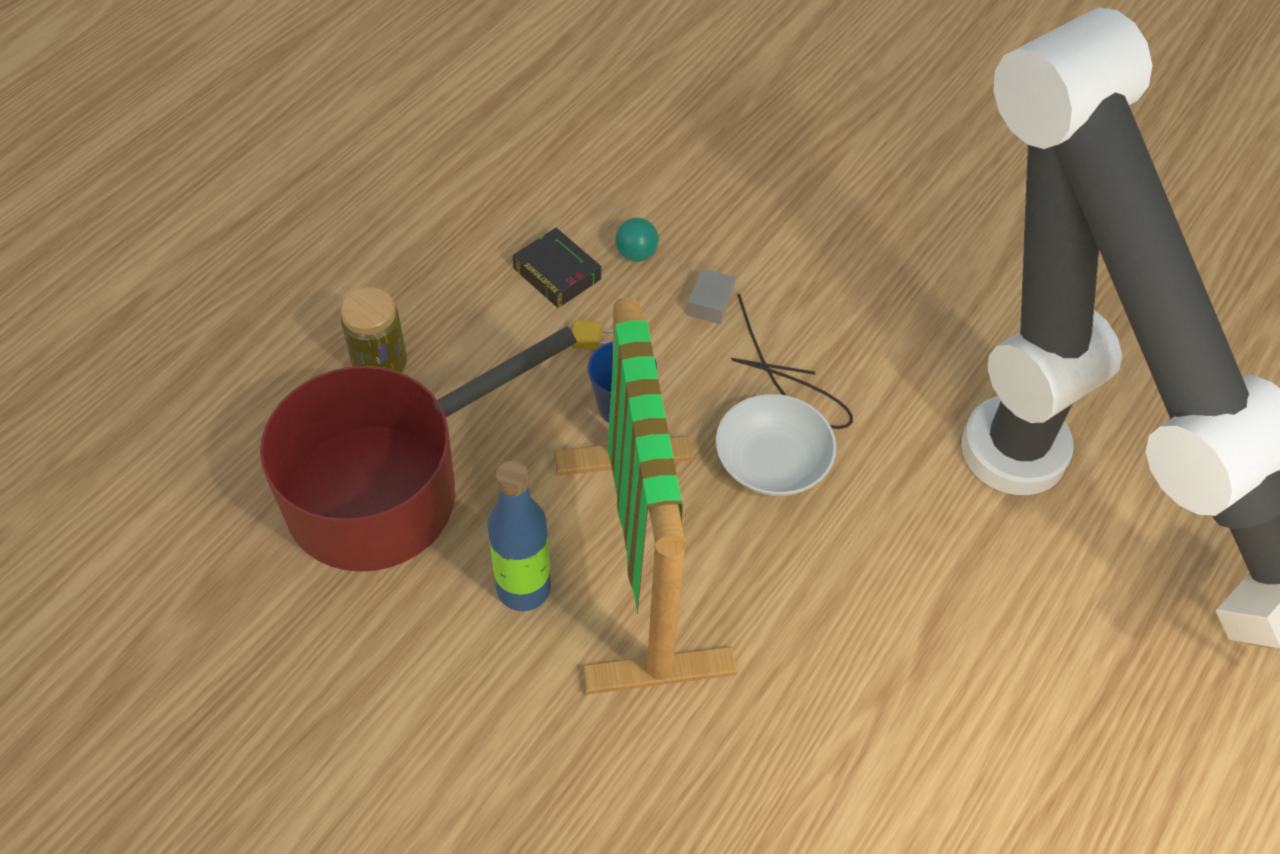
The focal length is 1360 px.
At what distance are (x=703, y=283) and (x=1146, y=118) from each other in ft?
2.387

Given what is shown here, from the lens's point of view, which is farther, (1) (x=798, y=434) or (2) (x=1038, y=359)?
(1) (x=798, y=434)

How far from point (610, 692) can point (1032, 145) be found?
68.7 cm

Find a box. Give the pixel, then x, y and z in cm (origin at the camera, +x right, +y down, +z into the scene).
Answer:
(557, 267), at (-10.4, -20.1, 171.3)

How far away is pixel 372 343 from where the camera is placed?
61.82 inches

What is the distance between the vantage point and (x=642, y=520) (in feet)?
4.139

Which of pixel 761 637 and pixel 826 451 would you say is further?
pixel 826 451

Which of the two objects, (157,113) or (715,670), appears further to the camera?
(157,113)

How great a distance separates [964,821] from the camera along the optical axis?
135.2cm

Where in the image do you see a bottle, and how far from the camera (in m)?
(518,542), 1.353 m

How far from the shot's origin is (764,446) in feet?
5.233

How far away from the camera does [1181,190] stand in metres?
1.852

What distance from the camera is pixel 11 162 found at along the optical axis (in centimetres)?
183.3

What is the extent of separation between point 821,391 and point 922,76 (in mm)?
601

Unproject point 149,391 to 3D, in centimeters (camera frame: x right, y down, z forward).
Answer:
(-58.7, -4.3, 162.5)

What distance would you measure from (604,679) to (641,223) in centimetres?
60.5

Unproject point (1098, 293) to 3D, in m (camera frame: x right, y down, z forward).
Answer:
(0.590, -0.172, 1.745)

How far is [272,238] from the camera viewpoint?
1766 mm

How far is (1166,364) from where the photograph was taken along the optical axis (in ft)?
4.038
